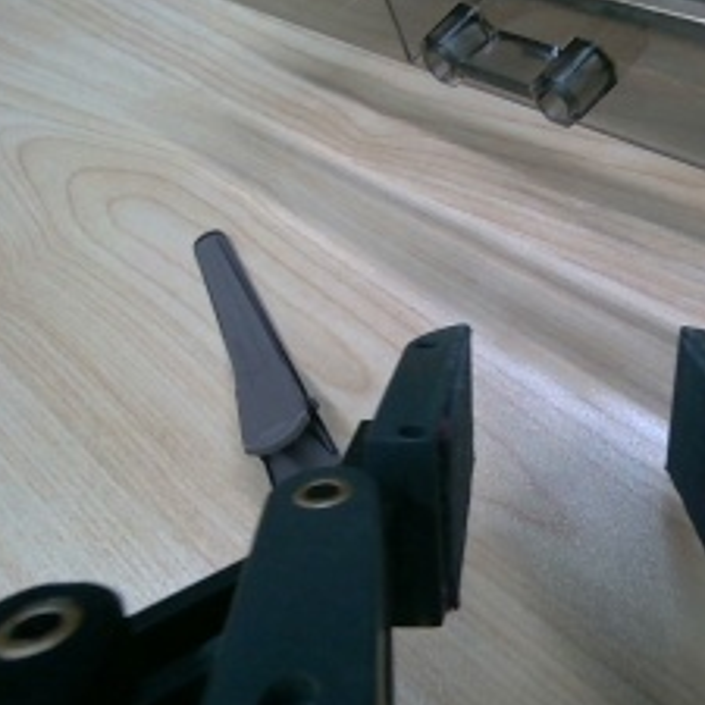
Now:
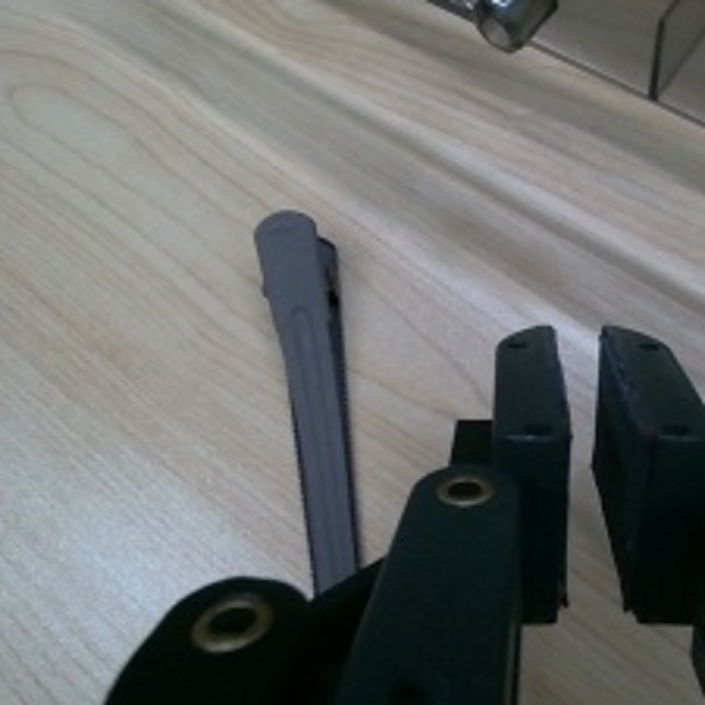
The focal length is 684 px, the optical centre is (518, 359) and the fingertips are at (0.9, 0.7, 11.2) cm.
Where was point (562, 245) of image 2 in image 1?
[626, 330]
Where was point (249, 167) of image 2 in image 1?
[315, 261]
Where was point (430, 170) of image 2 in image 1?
[491, 261]
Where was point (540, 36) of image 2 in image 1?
[599, 114]
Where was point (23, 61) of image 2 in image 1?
[125, 177]
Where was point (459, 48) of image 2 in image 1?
[524, 152]
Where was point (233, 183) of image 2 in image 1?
[298, 276]
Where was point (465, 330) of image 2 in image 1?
[520, 415]
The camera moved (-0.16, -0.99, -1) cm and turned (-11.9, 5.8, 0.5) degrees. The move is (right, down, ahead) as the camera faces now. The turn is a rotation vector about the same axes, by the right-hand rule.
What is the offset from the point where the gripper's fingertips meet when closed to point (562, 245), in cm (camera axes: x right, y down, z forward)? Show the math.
Match in image 1: (626, 330)
Lens distortion: small
Corrected for the turn = (626, 330) rotated by (11.9, -5.8, -0.5) degrees = (557, 185)
Parallax in y = 185 − 245 = -60 px
Pixels from centre = 185 − 359 = -174 px
Depth = (focal length × move down − pixels from centre × move ahead) / parallax = (684 × (-0.99) − (-174) × (-1)) / (-60) = (-677.16 − 174) / (-60) = -851.16 / (-60) = 14.2 cm
Right of the camera = (x − centre x) × depth / focal length = (562 − 518) × 14.2 / 684 = 0.9 cm
Down from the camera = (y − centre y) × depth / focal length = (245 − 359) × 14.2 / 684 = -2.4 cm
Offset = (right, down, depth) − fingertips = (0.9, -2.4, 14.2) − (0.9, 0.7, 11.2) = (0.0, -3.1, 3.0) cm
Between the fingers? no
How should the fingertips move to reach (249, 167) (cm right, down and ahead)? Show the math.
Match in image 1: (315, 261)
Lens distortion: small
Corrected for the turn = (315, 261) rotated by (11.9, -5.8, -0.5) degrees = (222, 105)
Parallax in y = 105 − 167 = -62 px
Pixels from centre = 105 − 359 = -254 px
Depth = (focal length × move down − pixels from centre × move ahead) / parallax = (684 × (-0.99) − (-254) × (-1)) / (-62) = (-677.16 − 254) / (-62) = -931.16 / (-62) = 15.0 cm
Right of the camera = (x − centre x) × depth / focal length = (249 − 518) × 15.0 / 684 = -5.9 cm
Down from the camera = (y − centre y) × depth / focal length = (167 − 359) × 15.0 / 684 = -4.2 cm
Offset = (right, down, depth) − fingertips = (-5.9, -4.2, 15.0) − (0.9, 0.7, 11.2) = (-6.8, -4.9, 3.8) cm
Between the fingers? no
